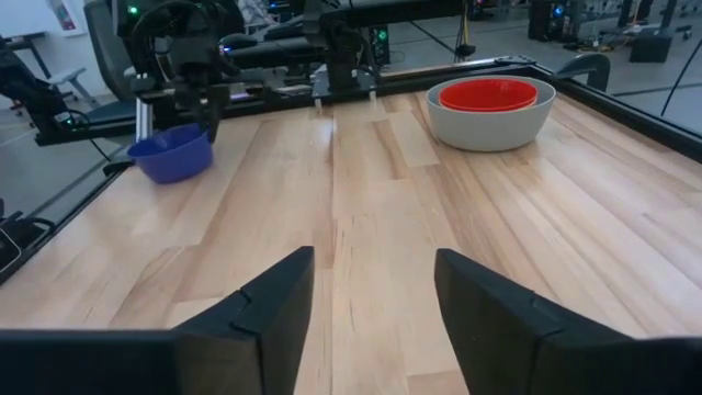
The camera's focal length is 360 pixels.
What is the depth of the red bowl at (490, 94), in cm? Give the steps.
Physical size ≈ 12.5 cm
Edges: (439, 94), (536, 94)
Size in the image = 536 - 439 = 97 px
Distance from the camera = focal length × physical size / size in the image = 360 × 12.5 / 97 = 46.4 cm
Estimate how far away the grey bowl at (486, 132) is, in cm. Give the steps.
Physical size ≈ 14.0 cm
Edges: (429, 113), (547, 113)
Size in the image = 547 - 429 = 118 px
Distance from the camera = focal length × physical size / size in the image = 360 × 14.0 / 118 = 42.7 cm
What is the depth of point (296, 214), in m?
0.39
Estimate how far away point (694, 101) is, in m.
2.54
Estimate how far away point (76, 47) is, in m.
3.48
